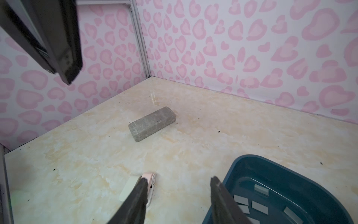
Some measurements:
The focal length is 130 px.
Query: Of the two, the grey speckled block near 152,124 and the spot at 81,197, which one is farther back?
A) the spot at 81,197 B) the grey speckled block near 152,124
Result: B
Query: What depth would a depth sensor at the camera report for the spot at 312,190?
A) 0.216 meters B) 0.318 meters C) 0.467 meters
Result: A
Query: So which is further, the spot at 93,20 or the spot at 113,185?
A) the spot at 93,20 B) the spot at 113,185
Result: A
Query: How far is it from the grey speckled block near 152,124 over to the spot at 109,144?
A) 0.093 meters B) 0.156 meters
Result: B
Query: I'd like the distance from the camera to the spot at 266,78.
A) 0.138 meters B) 0.324 meters C) 0.495 meters D) 0.212 meters
Result: C
Query: If I'm looking through this camera, how far away is the spot at 109,144?
A) 0.418 meters B) 0.047 meters C) 0.202 meters D) 0.098 meters
Result: A
